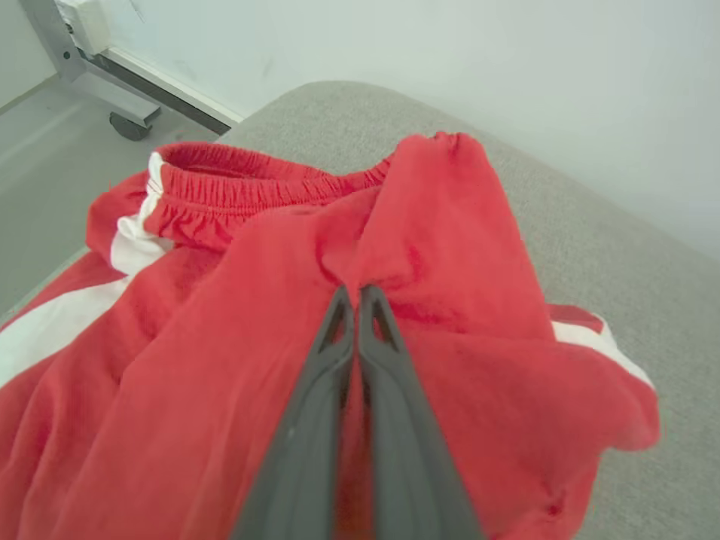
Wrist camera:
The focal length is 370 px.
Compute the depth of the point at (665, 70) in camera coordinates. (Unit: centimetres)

30.4 centimeters.

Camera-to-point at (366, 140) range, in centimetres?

28.4 centimeters.

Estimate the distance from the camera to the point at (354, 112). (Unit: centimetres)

31.0 centimeters.

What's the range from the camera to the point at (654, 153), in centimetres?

34.5 centimeters.

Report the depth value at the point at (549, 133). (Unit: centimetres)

37.6 centimeters.

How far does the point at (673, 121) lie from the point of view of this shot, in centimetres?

32.2 centimeters.

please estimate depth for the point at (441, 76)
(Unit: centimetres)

38.8 centimeters.

